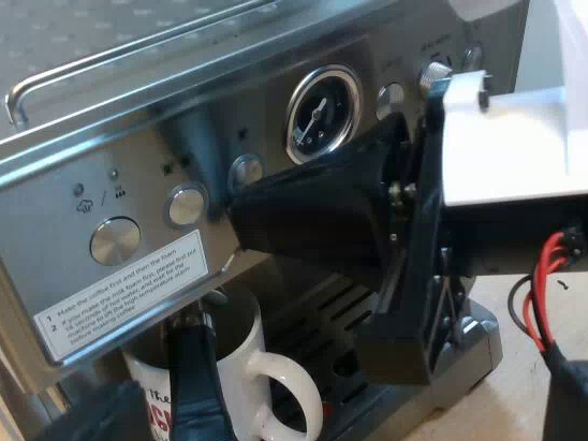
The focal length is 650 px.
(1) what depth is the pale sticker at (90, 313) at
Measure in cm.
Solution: About 24.1 cm.
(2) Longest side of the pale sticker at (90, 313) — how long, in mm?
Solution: Roughly 68 mm.
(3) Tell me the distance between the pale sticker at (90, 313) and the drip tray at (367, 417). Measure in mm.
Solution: Just about 239 mm.
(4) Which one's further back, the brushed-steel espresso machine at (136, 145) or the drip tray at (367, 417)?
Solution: The drip tray is the farther one.
